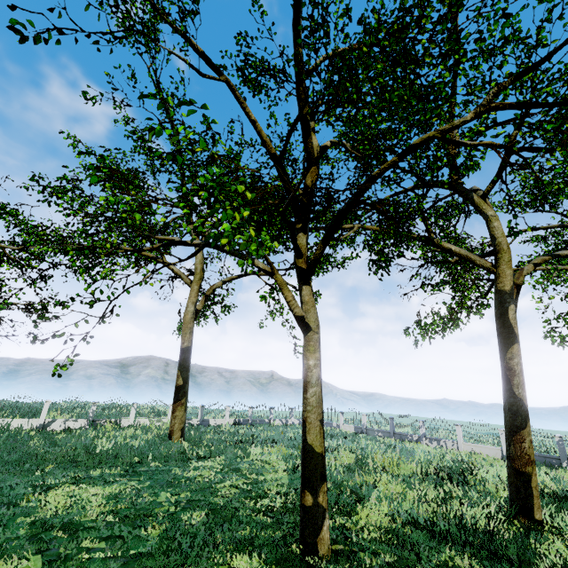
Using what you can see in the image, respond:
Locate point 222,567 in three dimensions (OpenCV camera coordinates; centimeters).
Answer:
(-142, 652, 653)

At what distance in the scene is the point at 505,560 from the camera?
23.7 ft

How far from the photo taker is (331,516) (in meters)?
9.29

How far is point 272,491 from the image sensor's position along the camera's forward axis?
38.9ft

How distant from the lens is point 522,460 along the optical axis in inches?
407

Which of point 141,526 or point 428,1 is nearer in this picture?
point 141,526

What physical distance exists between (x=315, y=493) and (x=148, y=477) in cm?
874

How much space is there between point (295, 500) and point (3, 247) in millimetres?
24751

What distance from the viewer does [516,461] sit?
1040 cm

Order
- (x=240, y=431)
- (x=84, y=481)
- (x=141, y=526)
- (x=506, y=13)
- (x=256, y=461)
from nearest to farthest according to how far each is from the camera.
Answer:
(x=506, y=13) < (x=141, y=526) < (x=84, y=481) < (x=256, y=461) < (x=240, y=431)

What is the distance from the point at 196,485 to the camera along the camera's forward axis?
11.7 m

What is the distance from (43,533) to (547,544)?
1402 cm

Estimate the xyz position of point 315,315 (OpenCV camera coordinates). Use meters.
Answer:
(1.12, 1.12, 10.09)

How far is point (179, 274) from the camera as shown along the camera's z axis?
955 inches

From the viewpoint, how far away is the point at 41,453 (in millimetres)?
15625

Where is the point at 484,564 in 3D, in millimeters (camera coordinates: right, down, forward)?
(5139, 7213, 7293)

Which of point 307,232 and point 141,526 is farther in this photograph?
point 307,232

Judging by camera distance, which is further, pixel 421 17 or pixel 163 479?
pixel 163 479

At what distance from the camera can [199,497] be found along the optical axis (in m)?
10.6

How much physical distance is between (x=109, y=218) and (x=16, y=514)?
11.4 m

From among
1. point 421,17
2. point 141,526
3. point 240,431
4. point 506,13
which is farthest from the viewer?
point 240,431

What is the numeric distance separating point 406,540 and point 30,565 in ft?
30.0

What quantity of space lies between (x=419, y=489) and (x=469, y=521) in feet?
13.2
